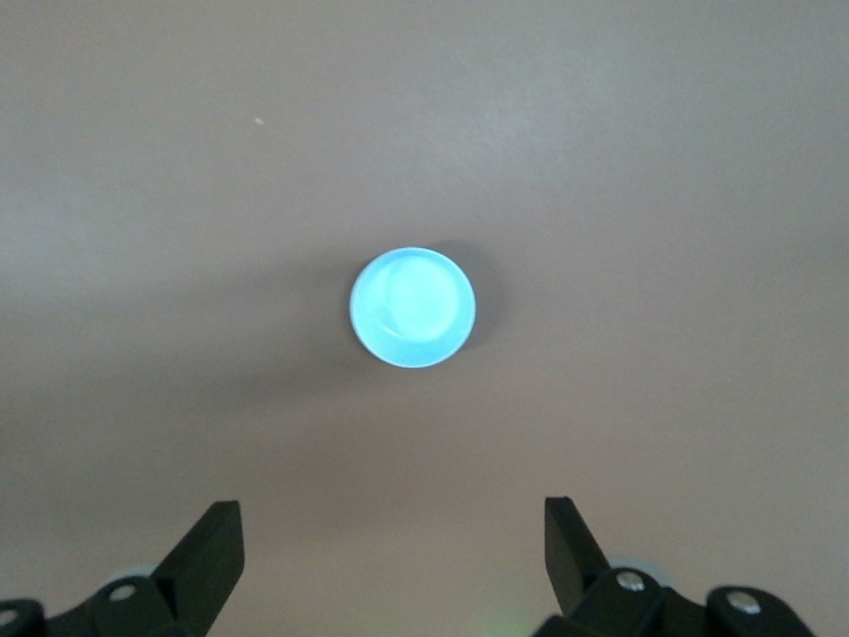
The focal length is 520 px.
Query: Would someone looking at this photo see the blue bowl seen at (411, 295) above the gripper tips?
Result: yes
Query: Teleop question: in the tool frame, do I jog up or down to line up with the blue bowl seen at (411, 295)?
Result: up
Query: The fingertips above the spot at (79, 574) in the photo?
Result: yes
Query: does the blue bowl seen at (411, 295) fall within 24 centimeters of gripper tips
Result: no
